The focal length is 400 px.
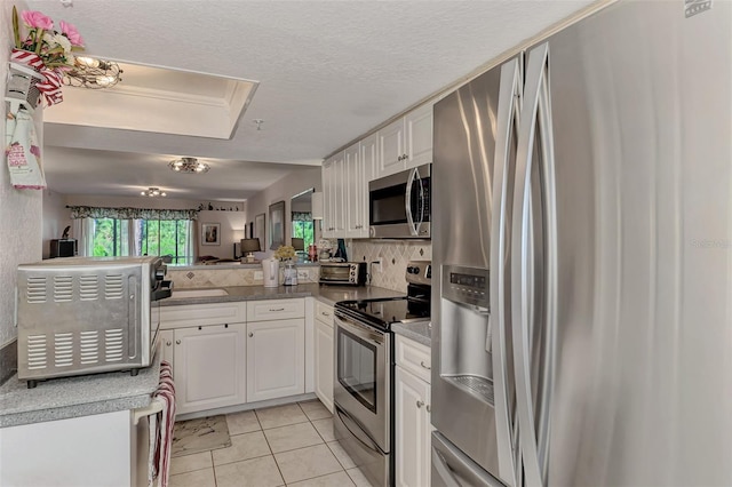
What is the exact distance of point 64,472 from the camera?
1.17 metres

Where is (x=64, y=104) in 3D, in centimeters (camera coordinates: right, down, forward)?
(-196, -91, 263)

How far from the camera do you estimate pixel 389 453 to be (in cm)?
197

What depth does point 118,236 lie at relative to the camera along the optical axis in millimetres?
9508

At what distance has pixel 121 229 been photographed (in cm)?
954

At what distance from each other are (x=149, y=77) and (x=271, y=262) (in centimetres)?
167

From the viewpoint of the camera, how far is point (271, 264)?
140 inches

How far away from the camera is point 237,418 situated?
302 cm

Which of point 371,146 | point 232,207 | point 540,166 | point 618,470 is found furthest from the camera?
point 232,207

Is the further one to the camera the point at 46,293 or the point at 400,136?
the point at 400,136

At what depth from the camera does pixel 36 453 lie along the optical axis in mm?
1146

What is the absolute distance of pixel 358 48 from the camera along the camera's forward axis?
1.73 m

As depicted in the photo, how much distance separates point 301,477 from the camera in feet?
7.51

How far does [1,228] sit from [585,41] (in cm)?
170

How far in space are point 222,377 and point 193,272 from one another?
3.26 feet

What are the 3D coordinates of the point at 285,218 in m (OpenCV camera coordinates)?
(-1.23, -0.37, 6.14)

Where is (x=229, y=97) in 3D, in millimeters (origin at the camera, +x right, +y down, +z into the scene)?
(-970, -1035, 2861)

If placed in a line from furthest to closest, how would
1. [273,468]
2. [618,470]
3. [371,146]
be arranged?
[371,146], [273,468], [618,470]

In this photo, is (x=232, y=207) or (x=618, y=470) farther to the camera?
(x=232, y=207)

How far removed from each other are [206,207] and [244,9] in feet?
31.0

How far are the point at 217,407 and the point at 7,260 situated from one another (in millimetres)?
2070

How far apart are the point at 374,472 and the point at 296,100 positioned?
2084 millimetres

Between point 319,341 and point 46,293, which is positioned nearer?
point 46,293
